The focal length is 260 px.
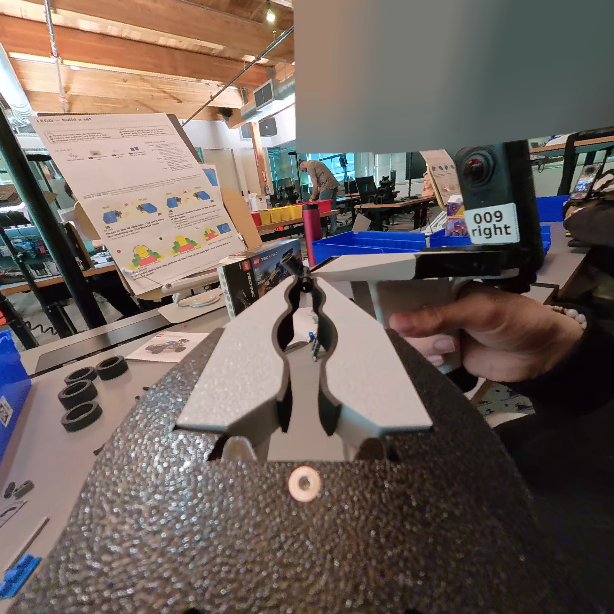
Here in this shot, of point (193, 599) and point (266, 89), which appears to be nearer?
point (193, 599)

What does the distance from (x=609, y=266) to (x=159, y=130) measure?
1404mm

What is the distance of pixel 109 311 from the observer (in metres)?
2.558

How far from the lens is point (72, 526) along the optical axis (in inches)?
1.89

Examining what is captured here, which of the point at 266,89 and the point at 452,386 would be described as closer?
the point at 452,386

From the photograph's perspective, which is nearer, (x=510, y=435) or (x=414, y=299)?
(x=414, y=299)

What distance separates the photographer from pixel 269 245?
66.4cm

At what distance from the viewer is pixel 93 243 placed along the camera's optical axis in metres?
1.723

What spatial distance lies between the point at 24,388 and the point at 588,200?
1.756m

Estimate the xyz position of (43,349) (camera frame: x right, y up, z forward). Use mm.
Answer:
(-607, -98, 593)

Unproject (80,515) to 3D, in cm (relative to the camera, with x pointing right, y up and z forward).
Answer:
(-4.3, -3.9, 4.9)

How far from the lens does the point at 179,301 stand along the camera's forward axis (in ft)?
2.458

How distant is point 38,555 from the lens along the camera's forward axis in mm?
223

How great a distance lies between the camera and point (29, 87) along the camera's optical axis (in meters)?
4.332

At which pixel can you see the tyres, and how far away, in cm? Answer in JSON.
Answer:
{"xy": [79, 395], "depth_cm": 38.9}

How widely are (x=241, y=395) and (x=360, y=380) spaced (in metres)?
0.034

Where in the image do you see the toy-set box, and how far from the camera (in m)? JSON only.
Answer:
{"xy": [262, 272], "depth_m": 0.600}

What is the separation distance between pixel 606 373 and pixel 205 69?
6.778 metres

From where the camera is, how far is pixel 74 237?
1414mm
